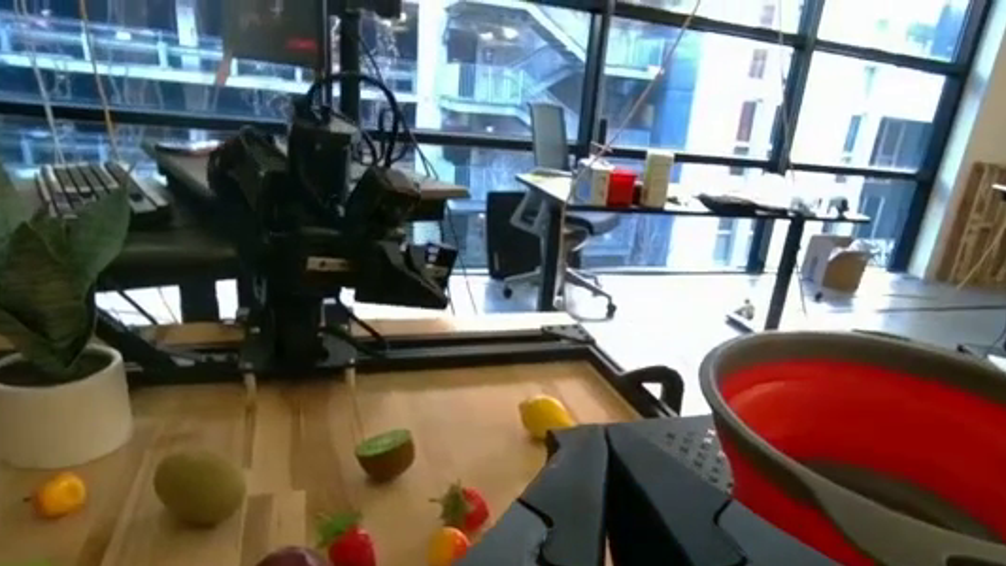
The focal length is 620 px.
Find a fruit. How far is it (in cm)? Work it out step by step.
Pixel: (199, 480)
Edges: (200, 453), (200, 525)
Apparent size = 525 - 453 = 72 px
Real size ≈ 5.4 cm
Distance = focal length × real size / apparent size = 620 × 5.4 / 72 = 46.5 cm
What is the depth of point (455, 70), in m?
3.477
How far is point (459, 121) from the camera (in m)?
3.586
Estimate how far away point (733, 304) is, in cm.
406.7
